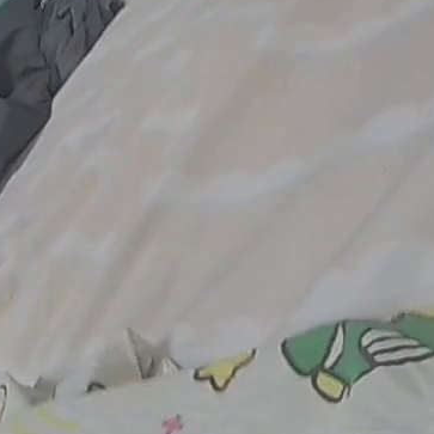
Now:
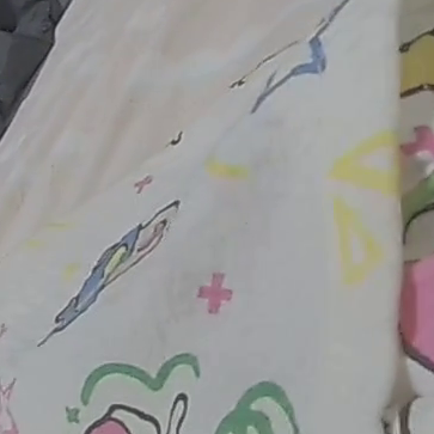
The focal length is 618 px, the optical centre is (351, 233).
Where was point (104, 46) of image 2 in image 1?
[110, 136]
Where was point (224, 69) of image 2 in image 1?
[258, 203]
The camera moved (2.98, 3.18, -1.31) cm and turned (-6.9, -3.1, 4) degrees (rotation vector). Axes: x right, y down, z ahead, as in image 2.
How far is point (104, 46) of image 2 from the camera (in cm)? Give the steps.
Match in image 1: (110, 136)
Lens distortion: too large to triangulate
Depth by eye: about 44.5 cm
